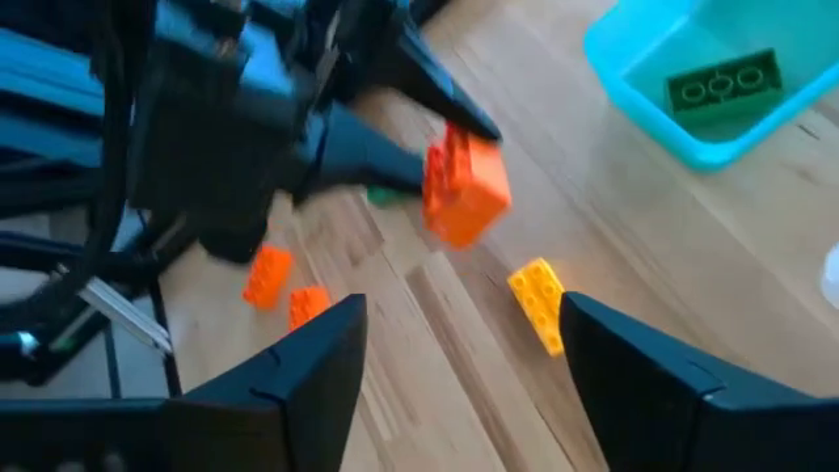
Prompt: Project the fingertip-to-orange-red block near (310, 299) vector onto the approach axis: how long is it?
Response: about 10.5 inches

Prompt: Project the fingertip-to-green brick near (732, 89) vector onto the approach axis: how long is it?
Response: about 8.4 inches

Prompt: Project the fingertip-to-orange block near (272, 262) vector onto the approach axis: how long is it?
Response: about 12.3 inches

Prompt: how far to strafe and how far to raise or lower to aim at the green brick near (732, 89)
Response: 7.8 inches to the right, 1.9 inches up

Prompt: For alignment with the orange-red block near (310, 299), would you move the gripper left or right?
Response: left

